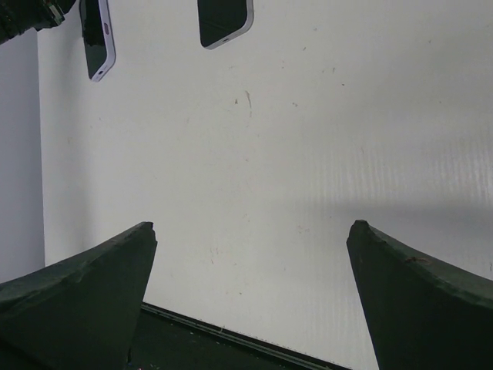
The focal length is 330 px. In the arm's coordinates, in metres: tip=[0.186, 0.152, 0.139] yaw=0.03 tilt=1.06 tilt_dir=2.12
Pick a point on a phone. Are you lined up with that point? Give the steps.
Phone: pixel (215, 22)
Where the gripper would land if it went straight down: (368, 209)
Error right in the picture ≈ -0.159 m
Error up in the picture ≈ 0.183 m
Picture right, in the arm's axes = (cos(yaw), sin(yaw)) = (cos(0.03), sin(0.03)) = (1.000, 0.030)
Picture up, in the arm's axes = (-sin(yaw), cos(yaw)) = (-0.030, 1.000)
Move = error right × picture right + error up × picture up = -0.159 × (1.000, 0.030) + 0.183 × (-0.030, 1.000) = (-0.164, 0.178) m
Goal = tip + move = (0.186, 0.152) + (-0.164, 0.178) = (0.022, 0.330) m
Distance to move = √((-0.164)² + 0.178²) = 0.242 m
Lined up (within 0.02 m)? 0.242 ≥ 0.02, so no
